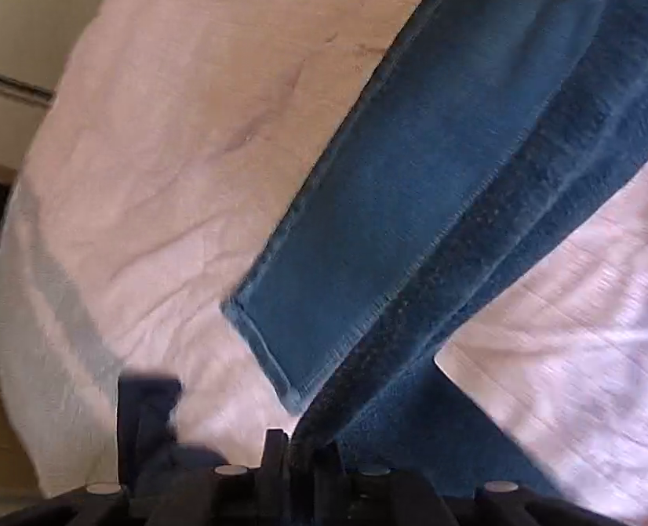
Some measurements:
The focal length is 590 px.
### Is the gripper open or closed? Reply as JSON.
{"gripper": "closed"}

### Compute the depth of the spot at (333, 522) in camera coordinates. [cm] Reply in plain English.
It's roughly 9.7 centimetres from the lens.

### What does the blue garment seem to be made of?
It seems to be made of denim.

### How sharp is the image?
The image is somewhat soft and grainy, with little fine detail.

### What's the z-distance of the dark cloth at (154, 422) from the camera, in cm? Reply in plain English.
Its depth is about 62.7 centimetres.

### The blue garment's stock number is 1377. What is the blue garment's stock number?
1377

